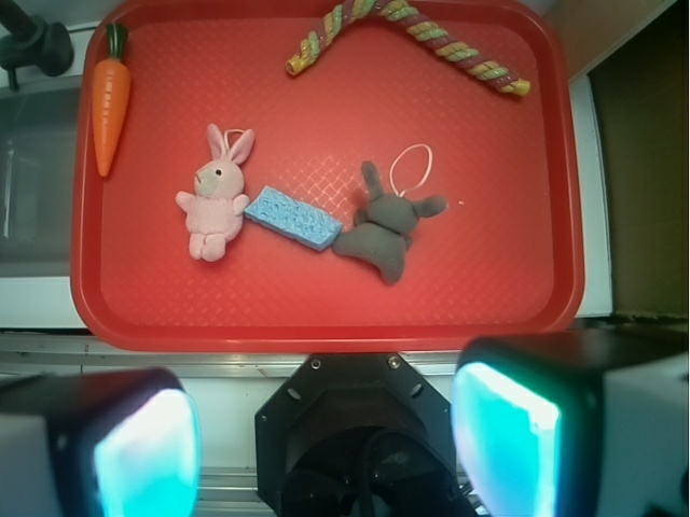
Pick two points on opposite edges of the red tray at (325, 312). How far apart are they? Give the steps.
Real span ≈ 43.5 cm
Edges: (76, 176), (576, 176)
Span in the image = 576 - 76 = 500 px
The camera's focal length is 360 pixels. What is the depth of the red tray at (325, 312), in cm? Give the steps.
Depth = focal length · real span / span in the image = 360 · 43.5 / 500 = 31.3 cm
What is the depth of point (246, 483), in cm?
30.1
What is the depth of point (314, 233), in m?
0.296
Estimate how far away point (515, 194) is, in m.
0.314
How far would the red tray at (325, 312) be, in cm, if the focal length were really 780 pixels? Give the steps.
Depth = focal length · real span / span in the image = 780 · 43.5 / 500 = 67.9 cm
